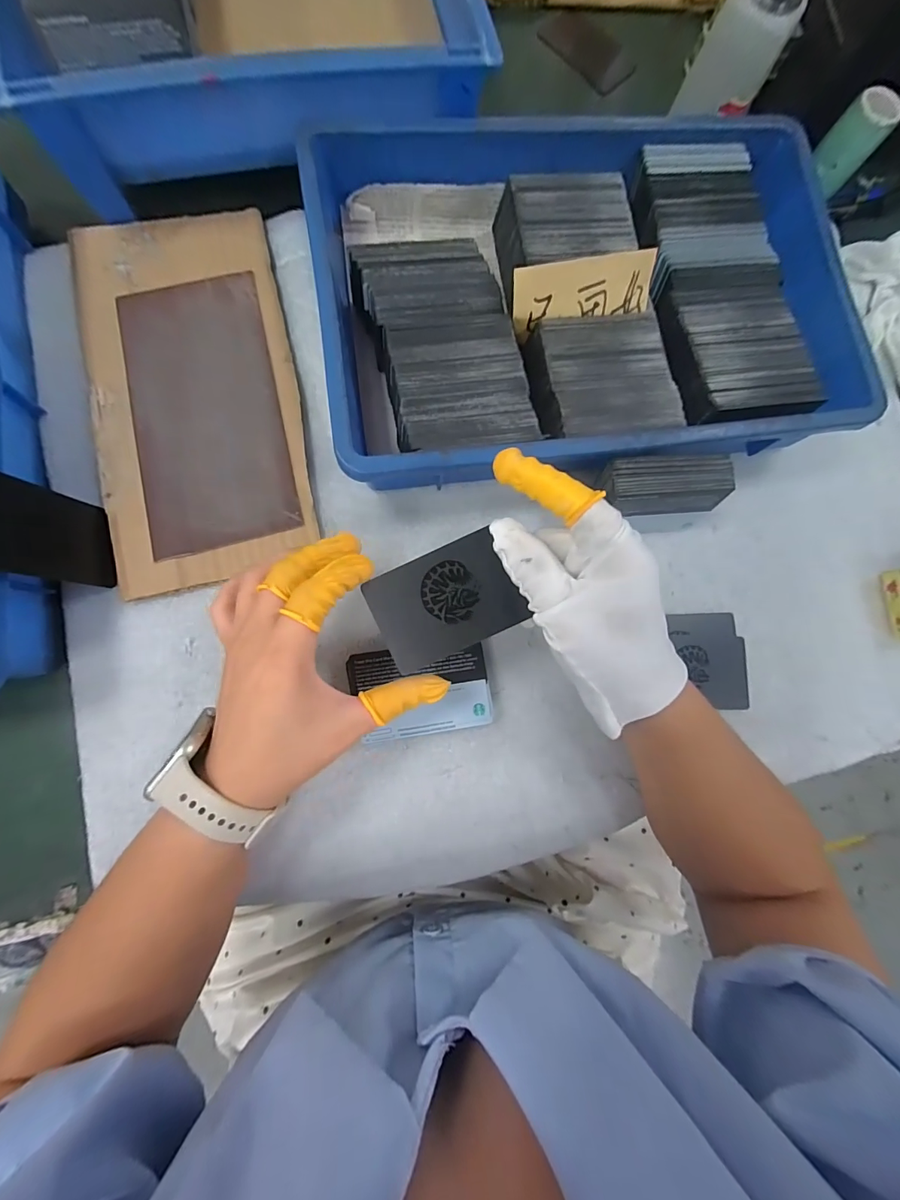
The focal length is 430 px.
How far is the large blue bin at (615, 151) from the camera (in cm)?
30.7
